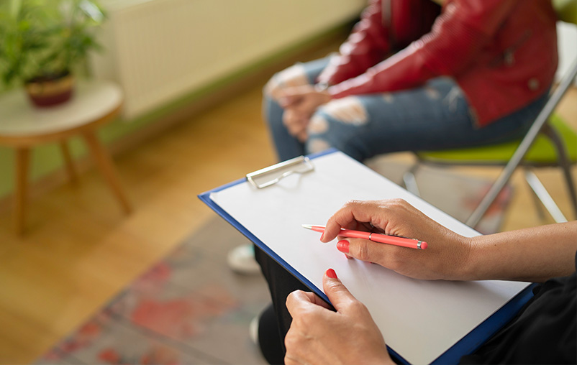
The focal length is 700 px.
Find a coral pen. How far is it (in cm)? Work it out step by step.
Location: (374, 237)
Edges: (302, 225), (426, 246)
Apparent size = √((426 − 302)² + (246 − 225)²) = 126 px
Physical size ≈ 15.8 cm
Distance = focal length × physical size / apparent size = 700 × 15.8 / 126 = 87.8 cm
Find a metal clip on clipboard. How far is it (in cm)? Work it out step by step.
Location: (280, 172)
Edges: (249, 181), (311, 162)
Apparent size = √((311 − 249)² + (181 − 162)²) = 65 px
Physical size ≈ 9.8 cm
Distance = focal length × physical size / apparent size = 700 × 9.8 / 65 = 105.5 cm
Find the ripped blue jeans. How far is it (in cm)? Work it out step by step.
Location: (388, 118)
Edges: (265, 116), (531, 123)
Apparent size = √((531 − 265)² + (123 − 116)²) = 266 px
Physical size ≈ 55.6 cm
Distance = focal length × physical size / apparent size = 700 × 55.6 / 266 = 146.3 cm
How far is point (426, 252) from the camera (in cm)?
88.6
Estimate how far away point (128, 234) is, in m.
1.981
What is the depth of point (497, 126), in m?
1.506
